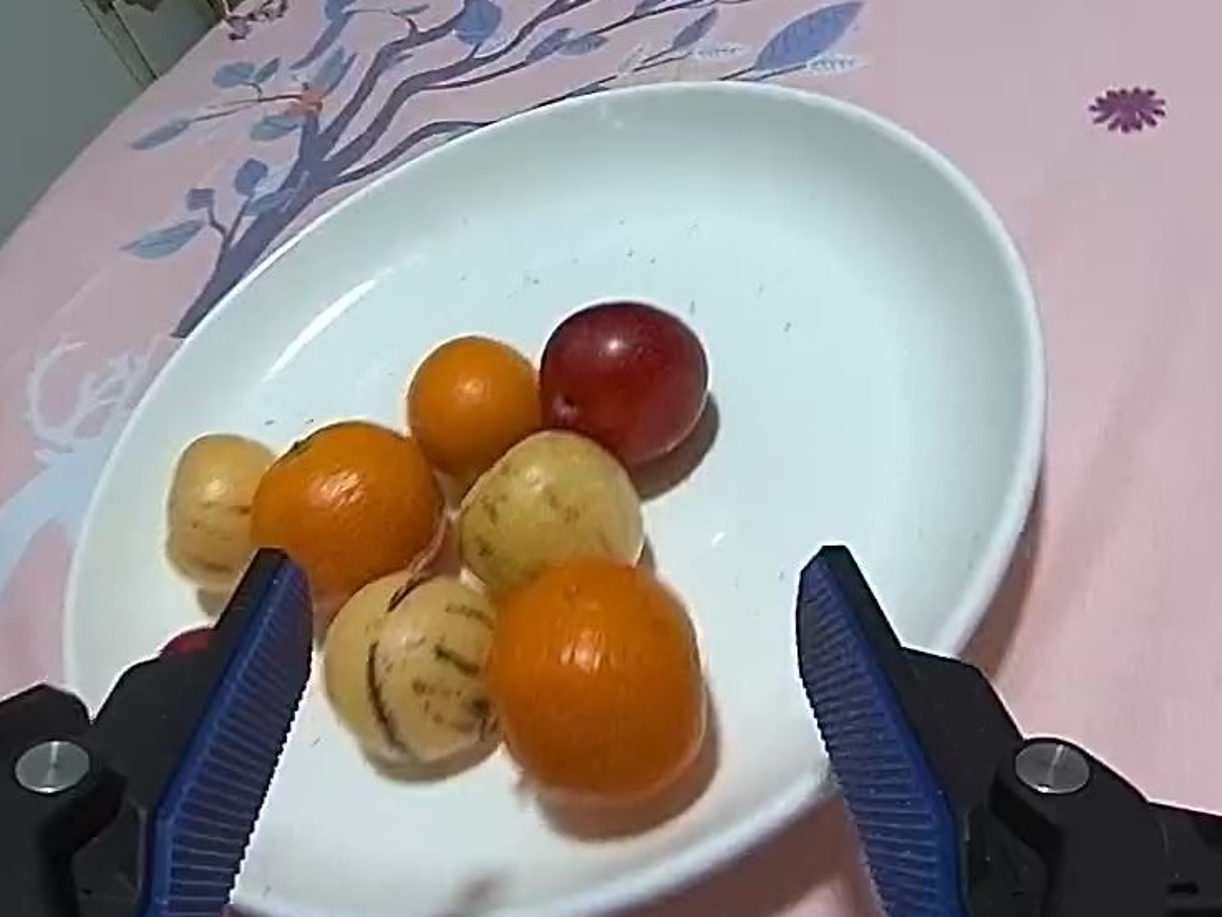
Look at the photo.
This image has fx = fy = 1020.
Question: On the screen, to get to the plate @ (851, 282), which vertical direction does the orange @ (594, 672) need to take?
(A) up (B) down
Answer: (A)

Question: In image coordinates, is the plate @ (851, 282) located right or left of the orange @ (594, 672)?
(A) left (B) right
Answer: (B)

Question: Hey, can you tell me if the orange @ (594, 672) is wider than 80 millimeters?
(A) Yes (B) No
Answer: (B)

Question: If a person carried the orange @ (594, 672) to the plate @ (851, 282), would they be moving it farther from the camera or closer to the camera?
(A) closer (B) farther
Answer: (B)

